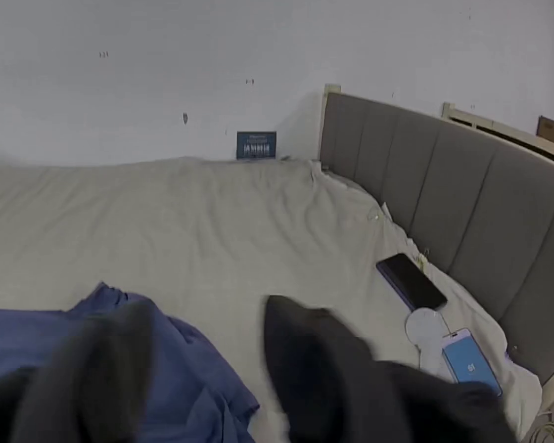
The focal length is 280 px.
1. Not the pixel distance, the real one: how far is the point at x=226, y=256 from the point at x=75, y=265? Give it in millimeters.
318mm.
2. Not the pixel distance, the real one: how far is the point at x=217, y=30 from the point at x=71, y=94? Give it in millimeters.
677mm.
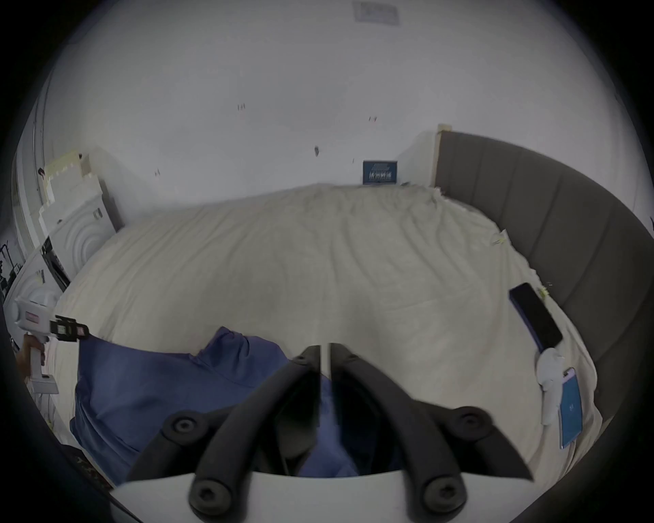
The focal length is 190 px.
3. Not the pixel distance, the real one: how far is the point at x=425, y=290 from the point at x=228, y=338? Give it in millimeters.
345mm.
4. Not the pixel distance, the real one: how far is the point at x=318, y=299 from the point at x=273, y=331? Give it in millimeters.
97mm.
